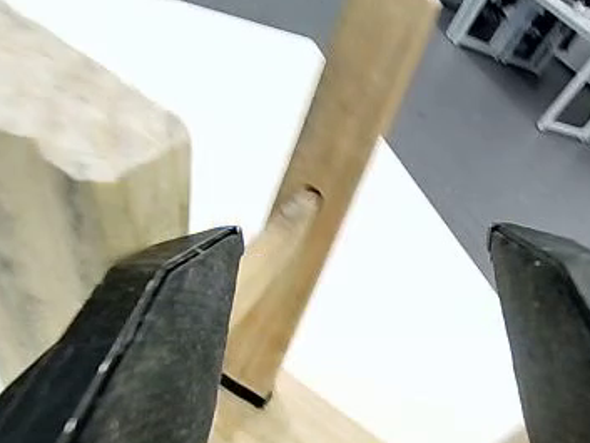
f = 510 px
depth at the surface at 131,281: 7.3 centimetres
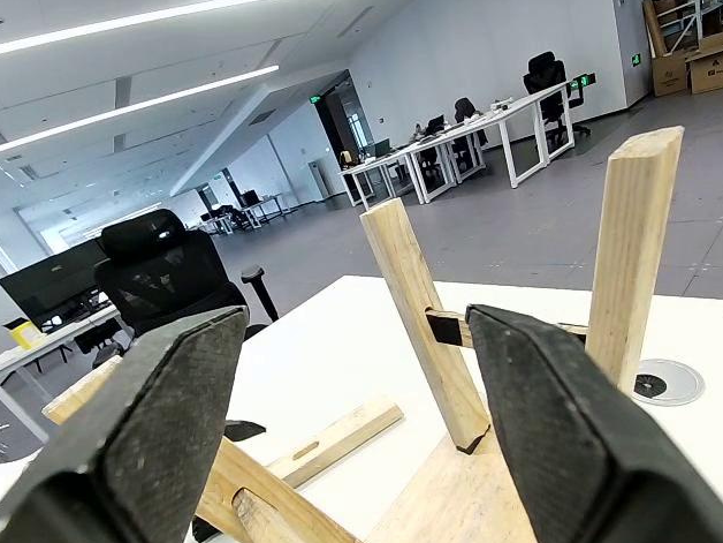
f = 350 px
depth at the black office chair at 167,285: 150.4 centimetres
